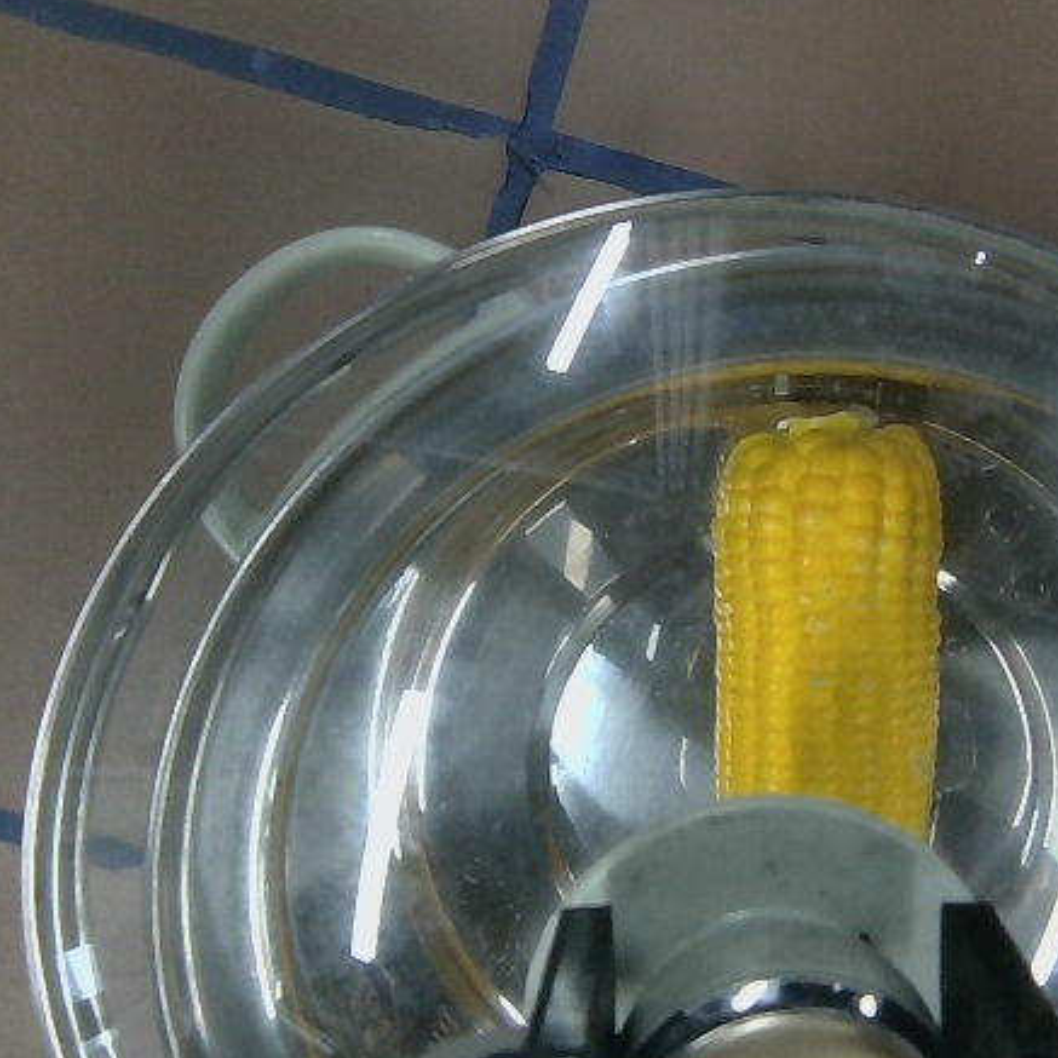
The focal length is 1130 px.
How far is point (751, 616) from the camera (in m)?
0.235
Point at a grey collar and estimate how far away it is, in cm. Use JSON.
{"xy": [761, 863], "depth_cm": 15.5}
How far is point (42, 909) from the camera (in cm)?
18.9
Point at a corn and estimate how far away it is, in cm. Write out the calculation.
Location: (831, 587)
Edge pixels: (715, 622), (940, 628)
Span in pixels = sqrt((940 - 715)**2 + (628 - 622)**2) = 225 px
Actual span ~ 4.8 cm
Depth = focal length * actual span / span in pixels = 1130 * 4.8 / 225 = 24.1 cm
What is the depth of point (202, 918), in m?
0.207
